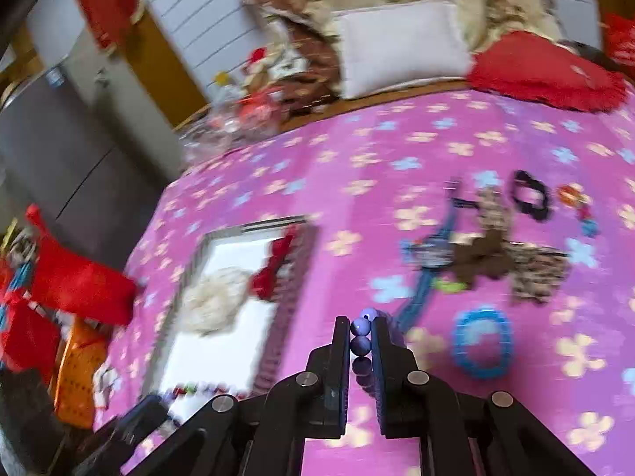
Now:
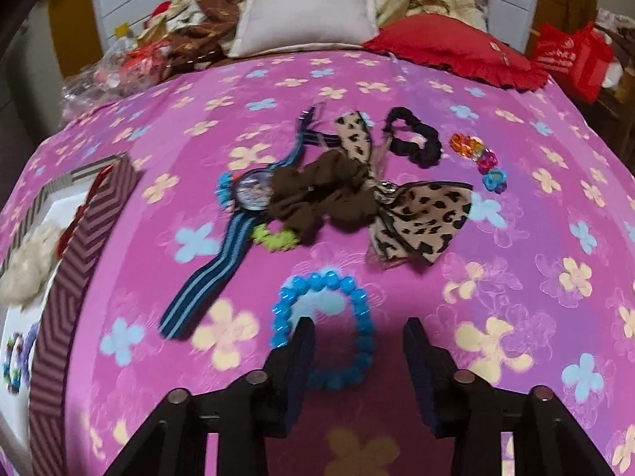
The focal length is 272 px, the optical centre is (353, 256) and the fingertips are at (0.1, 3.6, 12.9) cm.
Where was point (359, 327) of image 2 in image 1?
[503, 342]
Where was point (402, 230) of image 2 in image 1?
[528, 279]
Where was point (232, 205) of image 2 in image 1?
[414, 262]
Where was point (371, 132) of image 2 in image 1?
[503, 196]
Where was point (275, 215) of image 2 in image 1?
[449, 272]
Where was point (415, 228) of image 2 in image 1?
[535, 278]
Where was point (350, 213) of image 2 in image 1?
[498, 270]
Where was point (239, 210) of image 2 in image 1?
[421, 267]
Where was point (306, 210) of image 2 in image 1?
[472, 271]
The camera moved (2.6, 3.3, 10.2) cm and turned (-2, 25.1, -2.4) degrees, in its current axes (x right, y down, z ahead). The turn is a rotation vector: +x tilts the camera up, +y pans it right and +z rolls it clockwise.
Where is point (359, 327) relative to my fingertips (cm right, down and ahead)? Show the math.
Match in image 1: (503, 342)
Lens distortion: too large to triangulate
Depth: about 14.2 cm
Right of the camera = (x - centre x) * depth / focal length = (359 - 353) * 14.2 / 272 = 0.3 cm
Down from the camera = (y - centre y) * depth / focal length = (327 - 256) * 14.2 / 272 = 3.7 cm
From the fingertips = (right, down, depth) - fingertips = (0.3, 3.7, 14.2) - (0.1, 3.6, 12.9) = (0.2, 0.1, 1.3) cm
Would the fingertips close on that exact spot? maybe
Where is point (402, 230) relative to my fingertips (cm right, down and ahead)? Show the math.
Match in image 1: (528, 279)
Lens distortion: too large to triangulate
Depth: about 15.9 cm
Right of the camera = (x - centre x) * depth / focal length = (402 - 353) * 15.9 / 272 = 2.9 cm
Down from the camera = (y - centre y) * depth / focal length = (230 - 256) * 15.9 / 272 = -1.5 cm
From the fingertips = (right, down, depth) - fingertips = (2.9, -1.5, 15.9) - (0.1, 3.6, 12.9) = (2.8, -5.1, 3.0) cm
Would the fingertips close on that exact spot? no
